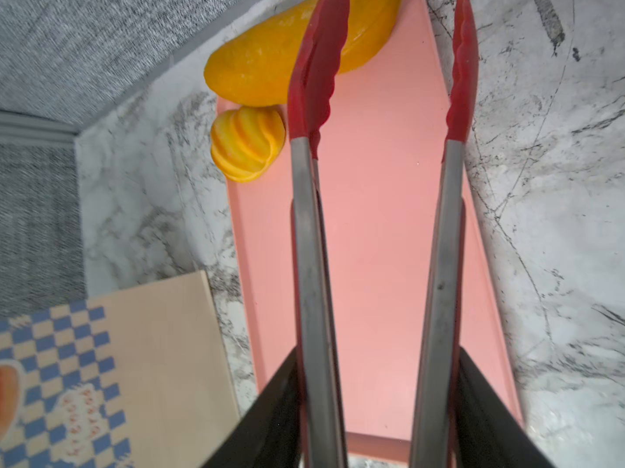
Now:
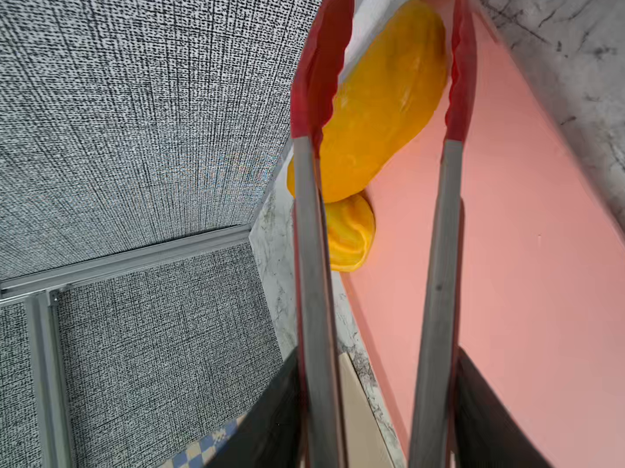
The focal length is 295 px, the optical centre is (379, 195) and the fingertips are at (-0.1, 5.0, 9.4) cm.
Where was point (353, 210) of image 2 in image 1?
[269, 121]
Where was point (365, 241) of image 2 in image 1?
[271, 153]
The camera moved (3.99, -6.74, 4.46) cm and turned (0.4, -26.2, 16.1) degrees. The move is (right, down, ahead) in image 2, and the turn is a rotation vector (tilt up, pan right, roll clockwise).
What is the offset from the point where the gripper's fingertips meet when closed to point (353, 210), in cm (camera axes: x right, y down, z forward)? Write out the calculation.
In image 1: (269, 121)
Lens distortion: small, but non-square pixels can throw off triangulation
Estimated depth ≈ 27.5 cm
Right of the camera = (x − centre x) × depth ÷ focal length = (353 − 379) × 27.5 ÷ 295 = -2.4 cm
Down from the camera = (y − centre y) × depth ÷ focal length = (210 − 195) × 27.5 ÷ 295 = 1.4 cm
From the fingertips = (right, down, depth) − fingertips = (-2.4, 1.4, 27.5) − (-0.1, 5.0, 9.4) = (-2.3, -3.6, 18.1) cm
Would the fingertips close on that exact spot? no
